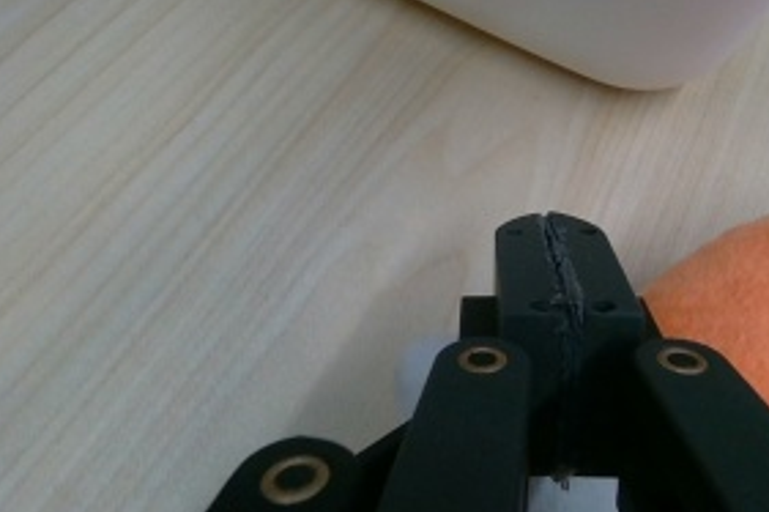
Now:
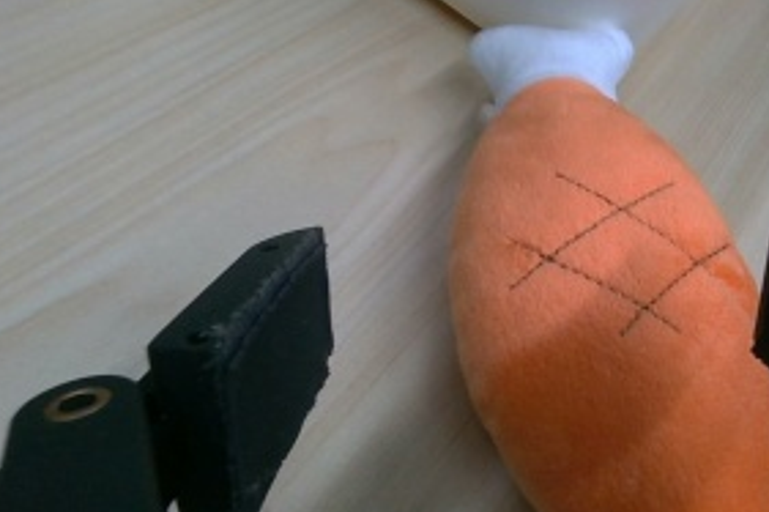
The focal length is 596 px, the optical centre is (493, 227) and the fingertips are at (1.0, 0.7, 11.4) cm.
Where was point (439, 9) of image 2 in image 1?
[468, 33]
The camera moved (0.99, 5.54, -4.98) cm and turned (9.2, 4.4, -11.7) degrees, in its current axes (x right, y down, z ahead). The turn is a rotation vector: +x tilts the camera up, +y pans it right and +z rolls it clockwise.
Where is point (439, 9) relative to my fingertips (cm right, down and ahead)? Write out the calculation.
Match in image 1: (468, 33)
Lens distortion: small
With the camera's turn undone = (468, 33) rotated by (-9.2, -4.4, 11.7) degrees = (453, 128)
Parallax in y = 128 - 9 = 119 px
Pixels from centre = 128 - 227 = -99 px
Depth = (focal length * move down - pixels from centre * move ahead) / parallax = (596 * 5.54 - (-99) * (-4.98)) / 119 = (3301.84 - 493.02) / 119 = 2808.82 / 119 = 23.6 cm
Right of the camera = (x - centre x) * depth / focal length = (439 - 493) * 23.6 / 596 = -2.1 cm
Down from the camera = (y - centre y) * depth / focal length = (9 - 227) * 23.6 / 596 = -8.6 cm
Offset = (right, down, depth) - fingertips = (-2.1, -8.6, 23.6) - (1.0, 0.7, 11.4) = (-3.1, -9.3, 12.2) cm
Would the fingertips close on that exact spot? no
